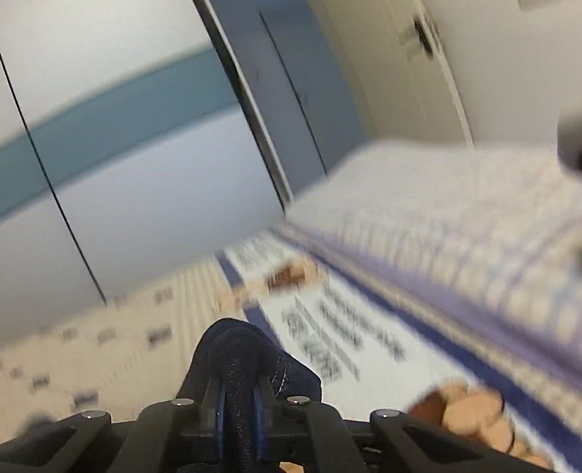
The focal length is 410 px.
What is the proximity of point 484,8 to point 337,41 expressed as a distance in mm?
1094

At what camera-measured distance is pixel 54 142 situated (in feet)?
4.691

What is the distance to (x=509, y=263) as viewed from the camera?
401 millimetres

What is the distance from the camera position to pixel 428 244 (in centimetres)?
56.5

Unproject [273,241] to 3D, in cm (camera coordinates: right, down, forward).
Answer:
(-4.7, 1.4, 113.6)

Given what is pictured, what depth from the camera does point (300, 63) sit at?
11.097ft

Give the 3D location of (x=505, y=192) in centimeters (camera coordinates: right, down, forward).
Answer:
(33.9, -7.6, 58.0)

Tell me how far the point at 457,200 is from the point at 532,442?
0.445 meters

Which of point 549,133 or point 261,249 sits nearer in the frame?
point 261,249

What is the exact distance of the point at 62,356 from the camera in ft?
2.773

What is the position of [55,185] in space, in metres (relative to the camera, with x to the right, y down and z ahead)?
(-0.943, -0.233, 1.458)

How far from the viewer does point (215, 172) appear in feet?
5.293

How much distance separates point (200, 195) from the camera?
63.35 inches

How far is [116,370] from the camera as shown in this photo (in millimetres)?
678

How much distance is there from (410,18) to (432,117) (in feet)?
1.564

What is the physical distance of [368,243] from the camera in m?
0.722

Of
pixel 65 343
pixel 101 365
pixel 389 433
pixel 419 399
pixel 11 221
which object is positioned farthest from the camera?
pixel 11 221

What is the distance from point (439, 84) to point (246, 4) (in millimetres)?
2264

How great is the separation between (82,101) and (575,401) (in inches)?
67.88

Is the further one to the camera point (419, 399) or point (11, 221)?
point (11, 221)

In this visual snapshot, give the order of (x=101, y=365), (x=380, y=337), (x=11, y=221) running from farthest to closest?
(x=11, y=221)
(x=101, y=365)
(x=380, y=337)

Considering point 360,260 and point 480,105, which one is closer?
point 360,260

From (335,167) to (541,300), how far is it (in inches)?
130.07
